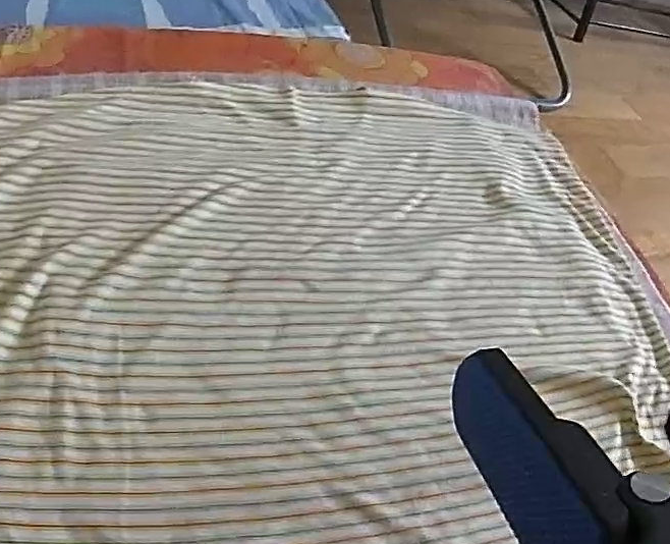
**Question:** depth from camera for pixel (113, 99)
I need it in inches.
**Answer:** 19.7 inches

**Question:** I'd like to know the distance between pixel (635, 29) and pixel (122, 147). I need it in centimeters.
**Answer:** 216.8 centimeters

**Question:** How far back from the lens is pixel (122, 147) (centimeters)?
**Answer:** 46.5 centimeters

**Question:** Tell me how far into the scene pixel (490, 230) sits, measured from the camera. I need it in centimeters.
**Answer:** 51.8 centimeters

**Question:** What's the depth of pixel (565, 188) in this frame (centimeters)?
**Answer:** 60.5 centimeters

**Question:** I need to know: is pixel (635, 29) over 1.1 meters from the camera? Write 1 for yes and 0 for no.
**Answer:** 1

